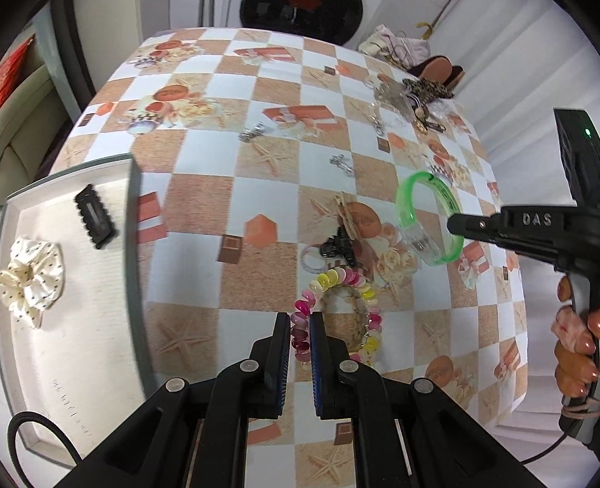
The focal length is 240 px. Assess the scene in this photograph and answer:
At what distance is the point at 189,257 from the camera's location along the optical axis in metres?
0.195

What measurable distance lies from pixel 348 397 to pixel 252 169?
22.5cm

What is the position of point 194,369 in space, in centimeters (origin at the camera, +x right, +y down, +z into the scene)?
(-8.8, 10.3, 16.5)

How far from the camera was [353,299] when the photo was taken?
22.1 cm

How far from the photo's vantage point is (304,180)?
249mm

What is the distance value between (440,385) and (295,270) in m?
0.224

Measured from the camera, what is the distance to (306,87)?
0.306 m

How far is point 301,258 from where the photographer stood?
22.1 centimetres

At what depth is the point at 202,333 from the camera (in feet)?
0.583

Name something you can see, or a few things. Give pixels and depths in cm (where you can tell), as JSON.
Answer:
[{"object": "grey-rimmed white tray", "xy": [131, 232], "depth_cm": 17.0}, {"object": "black hair clip", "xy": [95, 217], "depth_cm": 17.0}, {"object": "cream scrunchie", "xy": [29, 279]}]

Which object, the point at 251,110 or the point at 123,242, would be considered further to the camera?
the point at 251,110

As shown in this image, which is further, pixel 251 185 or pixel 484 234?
pixel 251 185

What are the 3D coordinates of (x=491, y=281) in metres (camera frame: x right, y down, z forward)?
(0.304, 0.055, 0.290)

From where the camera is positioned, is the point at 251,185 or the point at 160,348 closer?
the point at 160,348

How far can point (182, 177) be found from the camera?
0.216 metres

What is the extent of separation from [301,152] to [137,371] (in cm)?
26.4

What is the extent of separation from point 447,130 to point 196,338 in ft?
1.789

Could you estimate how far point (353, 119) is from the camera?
0.307m
